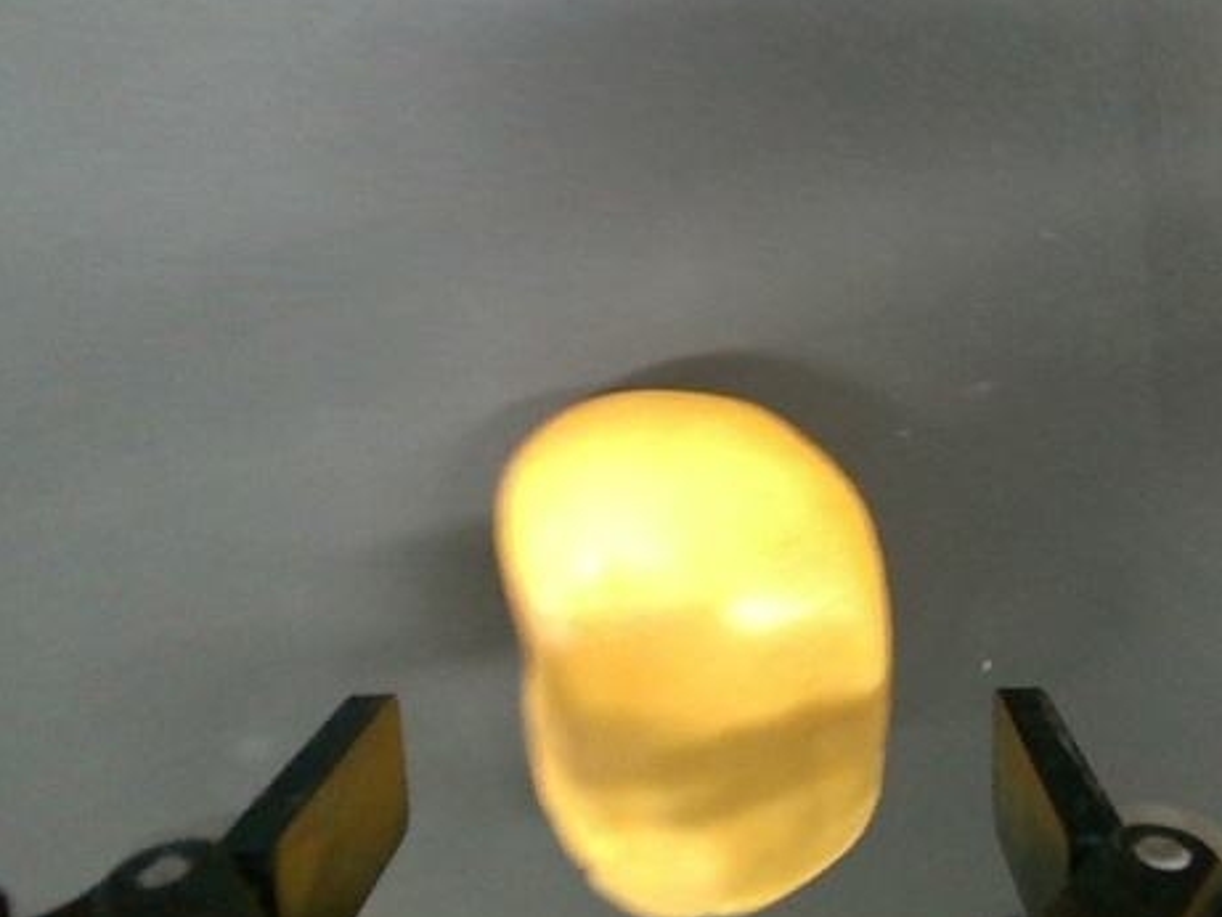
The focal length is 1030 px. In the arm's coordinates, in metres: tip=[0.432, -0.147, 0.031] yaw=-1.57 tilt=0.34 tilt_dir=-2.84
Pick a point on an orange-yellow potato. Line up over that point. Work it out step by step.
Orange-yellow potato: pixel (693, 653)
Going straight down, the gripper lands at: (701, 760)
Gap right in the picture ≈ 0.000 m
Gap up in the picture ≈ 0.028 m
Picture right, in the arm's axes = (cos(yaw), sin(yaw)) = (cos(-1.57), sin(-1.57)) = (0.001, -1.000)
Picture up, in the arm's axes = (-sin(yaw), cos(yaw)) = (1.000, 0.001)
Move = gap right * picture right + gap up * picture up = 0.000 * (0.001, -1.000) + 0.028 * (1.000, 0.001) = (0.028, 0.000) m
Goal = tip + move = (0.432, -0.147) + (0.028, 0.000) = (0.460, -0.147) m
Length of the move = sqrt(0.028^2 + 0.000^2) = 0.028 m
Lined up before moving (within 0.02 m)? 0.028 >= 0.02, so no
